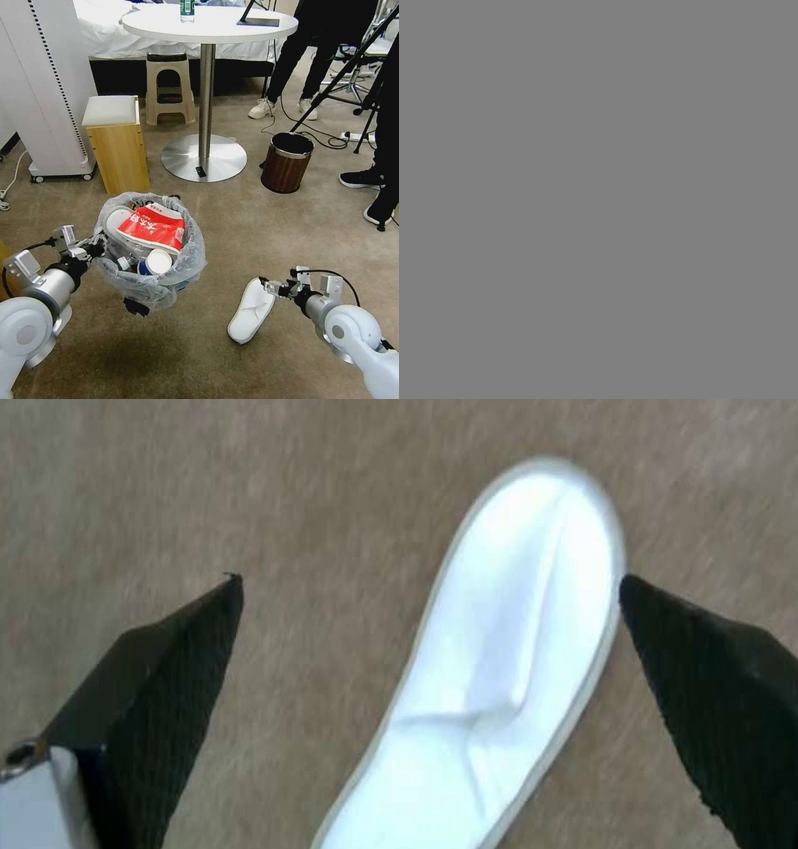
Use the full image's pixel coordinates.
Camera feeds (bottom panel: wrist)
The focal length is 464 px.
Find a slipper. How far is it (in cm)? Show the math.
Position in the image: (492, 681)
Edges: (407, 664), (567, 738)
Apparent size = sqrt((567 - 407)**2 + (738 - 664)**2) = 176 px
Real size ~ 12.3 cm
Depth = focal length * real size / apparent size = 464 * 12.3 / 176 = 32.4 cm
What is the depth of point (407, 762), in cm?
33.9
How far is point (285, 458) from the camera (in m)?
0.46
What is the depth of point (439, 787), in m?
0.33
